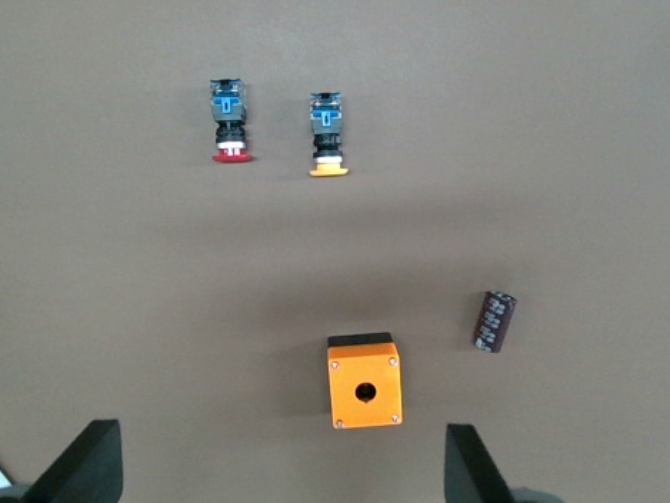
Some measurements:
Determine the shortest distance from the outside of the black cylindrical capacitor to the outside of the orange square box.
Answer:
9.1 cm
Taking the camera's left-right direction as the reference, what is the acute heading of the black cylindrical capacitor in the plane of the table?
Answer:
75°
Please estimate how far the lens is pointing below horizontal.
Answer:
76°
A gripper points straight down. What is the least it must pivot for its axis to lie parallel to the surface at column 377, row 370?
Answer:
87°
